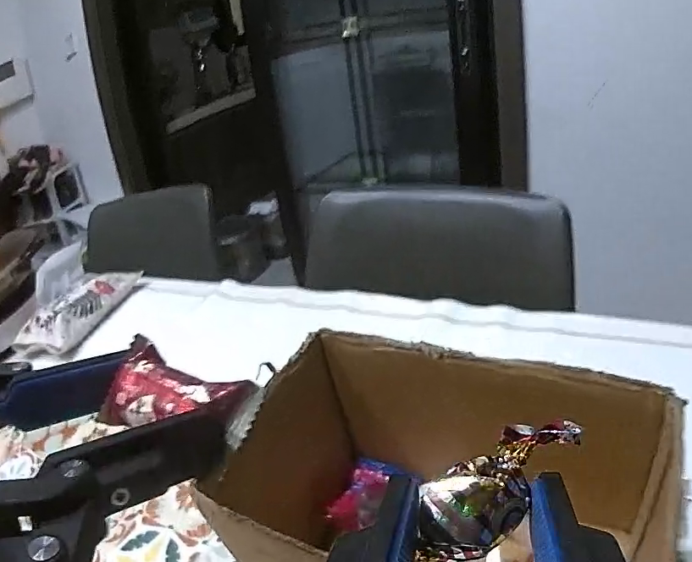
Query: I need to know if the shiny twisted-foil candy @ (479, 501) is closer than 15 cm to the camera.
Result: Yes
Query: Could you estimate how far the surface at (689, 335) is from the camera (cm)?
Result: ~48 cm
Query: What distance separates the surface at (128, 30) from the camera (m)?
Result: ~1.79 m
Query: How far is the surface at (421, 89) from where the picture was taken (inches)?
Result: ~55 in
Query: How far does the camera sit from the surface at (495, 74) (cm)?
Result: ~122 cm
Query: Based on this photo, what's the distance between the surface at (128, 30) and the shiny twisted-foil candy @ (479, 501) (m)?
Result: ~2.20 m
